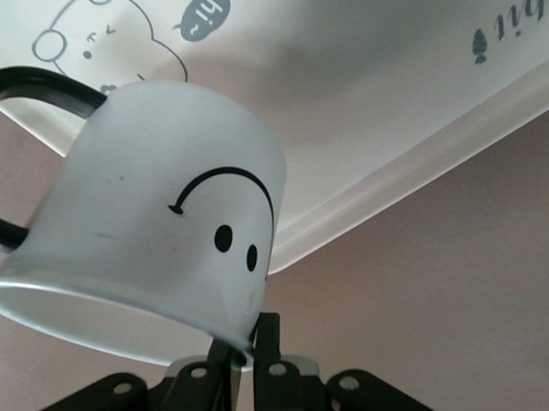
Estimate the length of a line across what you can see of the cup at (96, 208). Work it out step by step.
Physical size ≈ 9.5 cm
Endpoints: (71, 341), (120, 87)
Size in the image = √((120 - 71)² + (341 - 87)²) = 259 px
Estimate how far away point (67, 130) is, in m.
0.225
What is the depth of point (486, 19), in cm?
19.7
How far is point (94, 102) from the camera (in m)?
0.141
